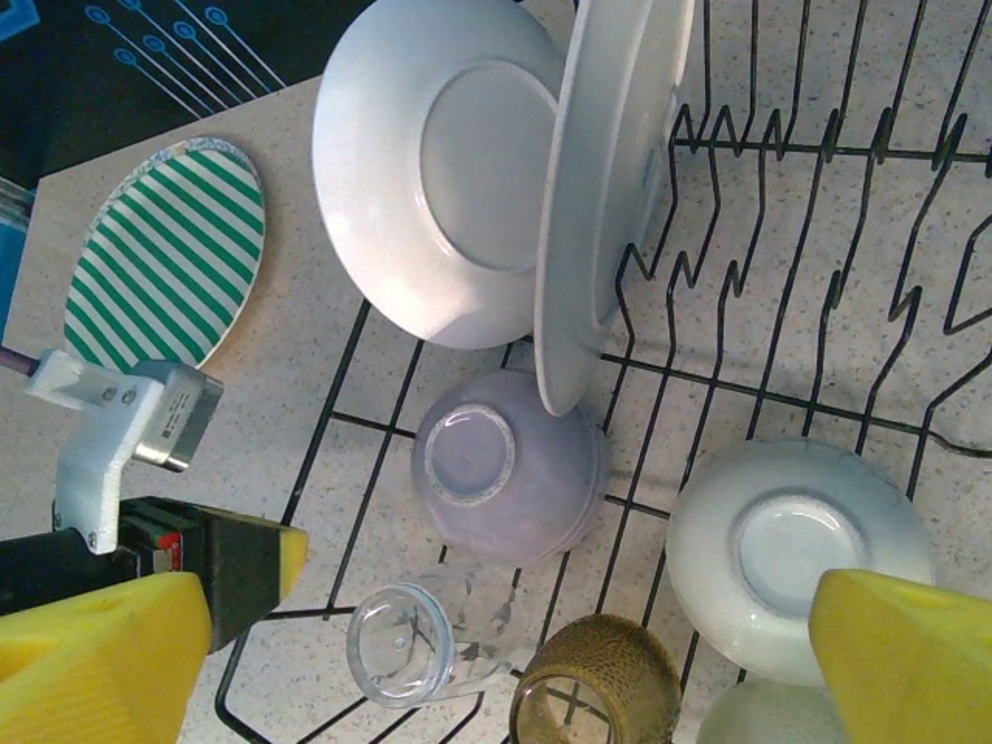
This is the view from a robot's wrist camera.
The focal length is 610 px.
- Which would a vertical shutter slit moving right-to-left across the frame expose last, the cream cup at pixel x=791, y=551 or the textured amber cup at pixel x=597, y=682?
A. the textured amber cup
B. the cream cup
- A. the textured amber cup
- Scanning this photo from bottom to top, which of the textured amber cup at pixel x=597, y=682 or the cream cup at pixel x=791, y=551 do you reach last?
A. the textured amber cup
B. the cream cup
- B. the cream cup
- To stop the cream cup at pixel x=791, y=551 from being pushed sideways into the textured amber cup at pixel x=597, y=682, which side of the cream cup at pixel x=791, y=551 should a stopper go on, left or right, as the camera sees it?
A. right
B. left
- B. left
